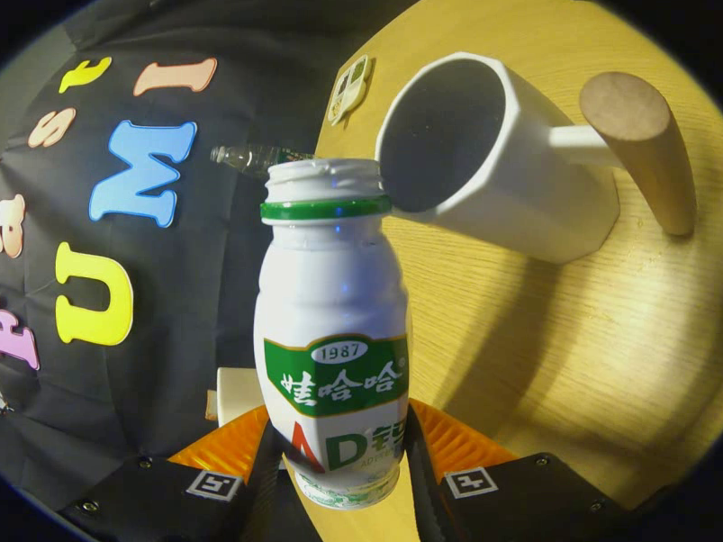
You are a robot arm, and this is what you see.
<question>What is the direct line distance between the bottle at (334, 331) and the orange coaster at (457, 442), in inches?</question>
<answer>3.0</answer>
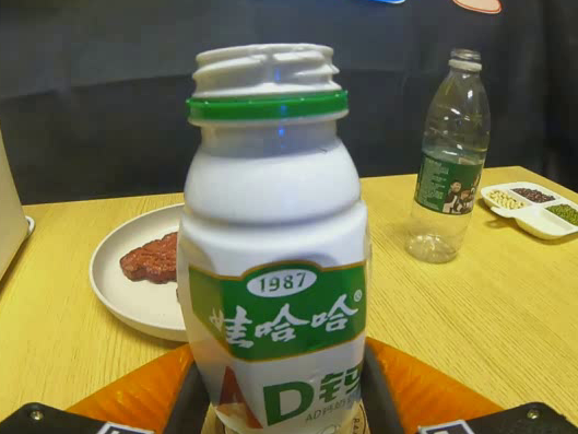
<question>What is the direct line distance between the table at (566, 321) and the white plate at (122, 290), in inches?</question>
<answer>14.8</answer>
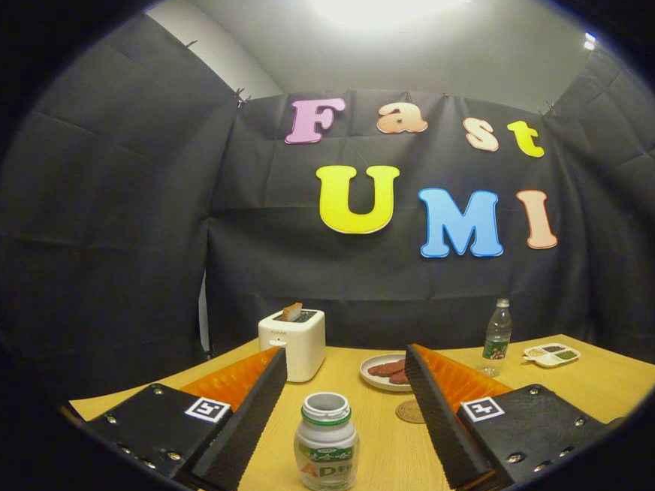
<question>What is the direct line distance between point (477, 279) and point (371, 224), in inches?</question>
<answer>17.8</answer>
